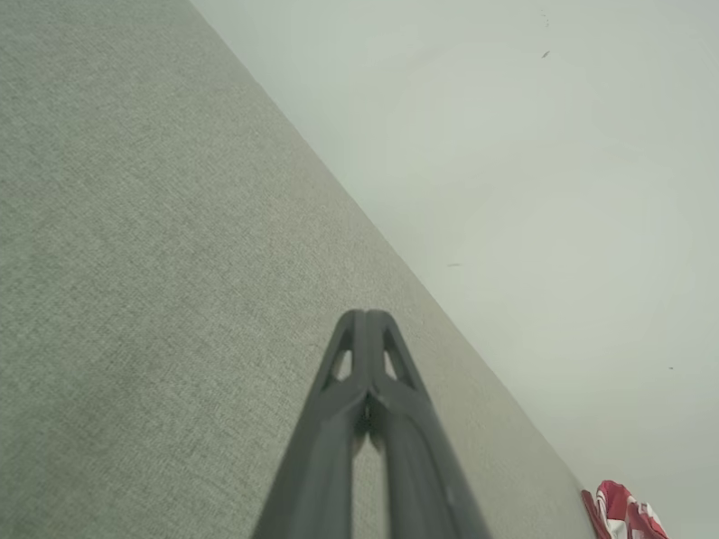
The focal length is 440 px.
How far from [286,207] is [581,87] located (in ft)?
1.465

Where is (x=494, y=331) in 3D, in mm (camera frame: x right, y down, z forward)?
(229, 106, 740)

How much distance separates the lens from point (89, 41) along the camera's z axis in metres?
0.253

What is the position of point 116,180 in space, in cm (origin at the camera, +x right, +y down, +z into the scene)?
(-11.6, -4.3, 20.9)

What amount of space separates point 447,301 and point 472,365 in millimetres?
242

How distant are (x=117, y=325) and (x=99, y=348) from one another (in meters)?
0.013

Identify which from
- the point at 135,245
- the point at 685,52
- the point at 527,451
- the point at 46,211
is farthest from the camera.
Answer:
the point at 685,52

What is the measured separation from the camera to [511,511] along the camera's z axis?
0.351 meters

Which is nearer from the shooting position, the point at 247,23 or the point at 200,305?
the point at 200,305

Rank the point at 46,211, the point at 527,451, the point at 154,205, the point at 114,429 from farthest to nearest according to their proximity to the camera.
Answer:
the point at 527,451 > the point at 154,205 > the point at 46,211 > the point at 114,429

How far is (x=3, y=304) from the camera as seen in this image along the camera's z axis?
0.140 m

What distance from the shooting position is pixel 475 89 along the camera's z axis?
575mm

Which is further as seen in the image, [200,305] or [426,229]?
[426,229]

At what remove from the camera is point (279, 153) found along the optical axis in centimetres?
37.2

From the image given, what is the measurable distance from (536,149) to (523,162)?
2.2 cm

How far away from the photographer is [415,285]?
46.8 cm

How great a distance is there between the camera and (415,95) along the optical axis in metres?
0.583

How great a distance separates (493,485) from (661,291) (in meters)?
0.514

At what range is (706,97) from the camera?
1.823 ft

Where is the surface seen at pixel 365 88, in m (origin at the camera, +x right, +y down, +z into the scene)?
(0.007, -0.232, 0.584)

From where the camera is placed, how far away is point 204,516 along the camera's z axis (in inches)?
6.13

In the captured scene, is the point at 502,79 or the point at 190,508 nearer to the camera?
the point at 190,508

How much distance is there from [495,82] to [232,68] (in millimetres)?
332
